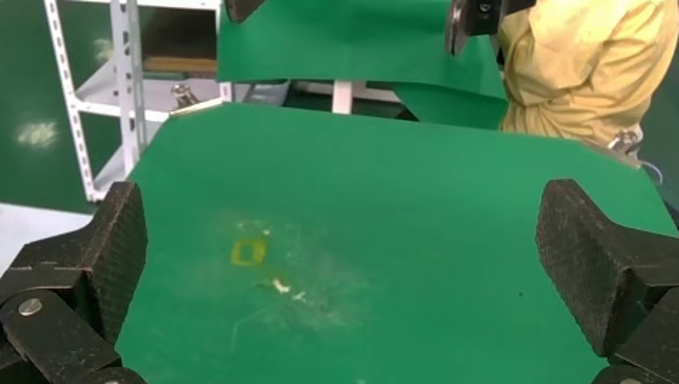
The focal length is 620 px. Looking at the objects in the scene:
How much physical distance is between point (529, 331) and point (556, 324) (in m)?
0.029

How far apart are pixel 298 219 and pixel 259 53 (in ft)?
2.967

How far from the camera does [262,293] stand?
563mm

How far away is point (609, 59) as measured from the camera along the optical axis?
1.458 m

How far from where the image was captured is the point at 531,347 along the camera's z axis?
557 millimetres

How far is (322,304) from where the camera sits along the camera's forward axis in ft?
1.845

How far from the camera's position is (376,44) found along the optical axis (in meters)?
1.461

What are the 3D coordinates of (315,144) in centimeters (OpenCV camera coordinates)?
(-3.1, -5.7, 74.1)

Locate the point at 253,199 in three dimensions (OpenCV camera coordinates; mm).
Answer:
(-92, 7, 656)

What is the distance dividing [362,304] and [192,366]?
159 millimetres

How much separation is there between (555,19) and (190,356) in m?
1.222

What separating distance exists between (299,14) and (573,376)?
107.6 cm

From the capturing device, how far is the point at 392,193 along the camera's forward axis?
69.0 cm

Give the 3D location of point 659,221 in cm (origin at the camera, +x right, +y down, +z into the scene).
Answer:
(34.8, 3.2, 70.6)

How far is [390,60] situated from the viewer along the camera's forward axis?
147.7 cm

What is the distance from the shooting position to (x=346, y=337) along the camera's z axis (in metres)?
0.538

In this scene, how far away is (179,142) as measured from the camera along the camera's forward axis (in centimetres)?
71.6

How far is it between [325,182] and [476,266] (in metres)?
0.185
